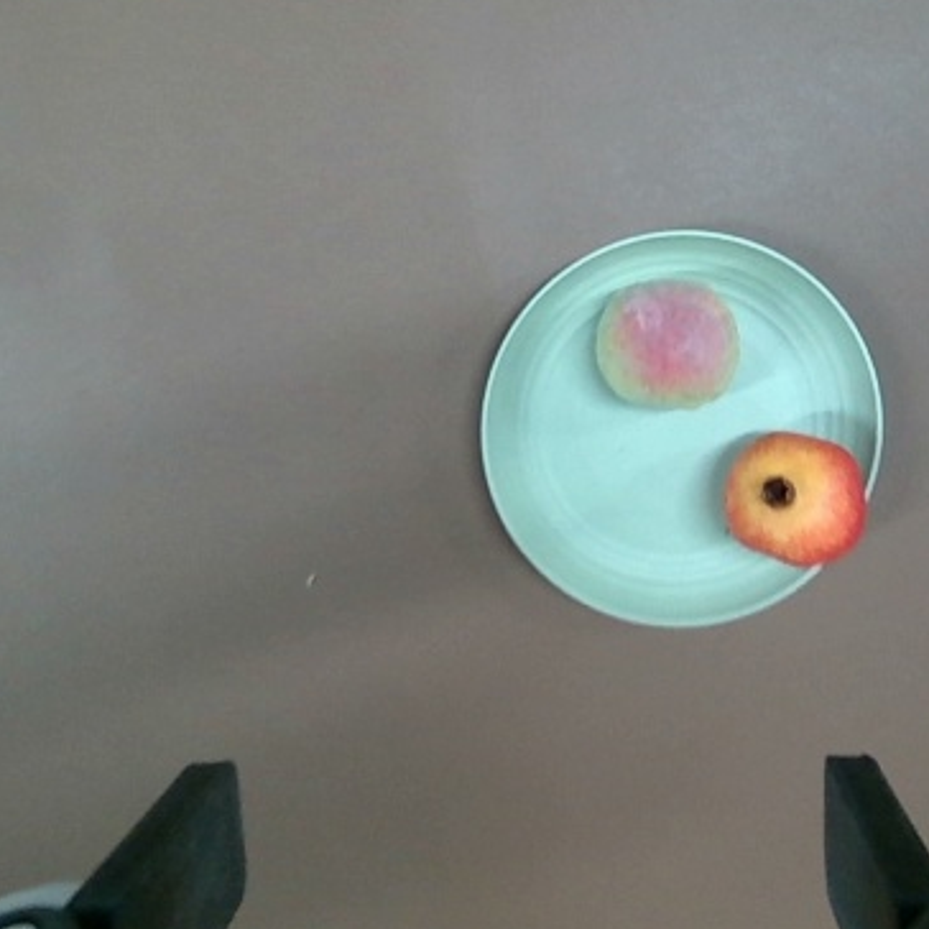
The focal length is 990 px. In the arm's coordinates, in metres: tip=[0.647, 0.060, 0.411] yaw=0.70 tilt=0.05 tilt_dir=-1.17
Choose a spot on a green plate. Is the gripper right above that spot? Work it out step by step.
Green plate: pixel (606, 486)
Where the gripper would land: (582, 403)
Gap right in the picture ~ 0.013 m
Gap up in the picture ~ -0.049 m
Picture right, in the arm's axes = (cos(yaw), sin(yaw)) = (cos(0.70), sin(0.70)) = (0.765, 0.644)
Picture up, in the arm's axes = (-sin(yaw), cos(yaw)) = (-0.644, 0.765)
Move = gap right * picture right + gap up * picture up = 0.013 * (0.765, 0.644) + (-0.049) * (-0.644, 0.765) = (0.042, -0.029) m
Goal = tip + move = (0.647, 0.060) + (0.042, -0.029) = (0.689, 0.031) m
Length of the move = sqrt(0.042**2 + (-0.029)**2) = 0.051 m
Lined up (within 0.02 m)? 0.051 >= 0.02, so no
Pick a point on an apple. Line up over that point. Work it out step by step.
Apple: pixel (792, 493)
Where the gripper would land: (582, 403)
Gap right in the picture ~ 0.111 m
Gap up in the picture ~ -0.040 m
Picture right, in the arm's axes = (cos(yaw), sin(yaw)) = (cos(0.70), sin(0.70)) = (0.765, 0.644)
Picture up, in the arm's axes = (-sin(yaw), cos(yaw)) = (-0.644, 0.765)
Move = gap right * picture right + gap up * picture up = 0.111 * (0.765, 0.644) + (-0.040) * (-0.644, 0.765) = (0.111, 0.041) m
Goal = tip + move = (0.647, 0.060) + (0.111, 0.041) = (0.758, 0.101) m
Length of the move = sqrt(0.111**2 + 0.041**2) = 0.118 m
Lined up before moving (within 0.02 m)? 0.118 >= 0.02, so no
